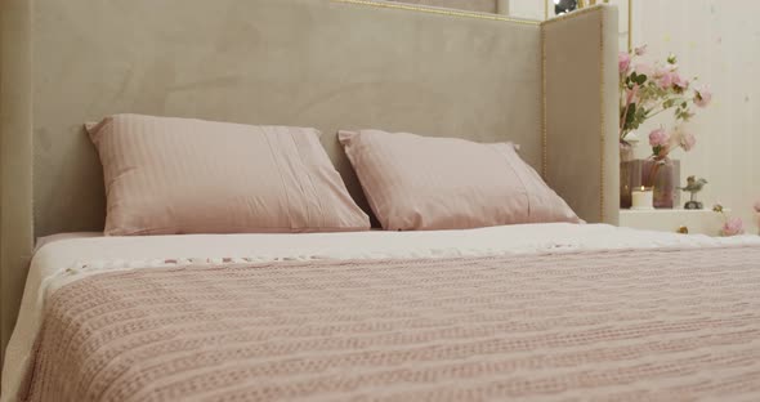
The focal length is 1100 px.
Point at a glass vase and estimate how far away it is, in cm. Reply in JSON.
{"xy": [626, 174], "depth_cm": 344.9}
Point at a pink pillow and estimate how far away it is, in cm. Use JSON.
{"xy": [217, 179], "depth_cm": 260.9}
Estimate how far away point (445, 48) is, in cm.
321.0
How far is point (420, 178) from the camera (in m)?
2.83
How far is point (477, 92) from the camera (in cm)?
325.5
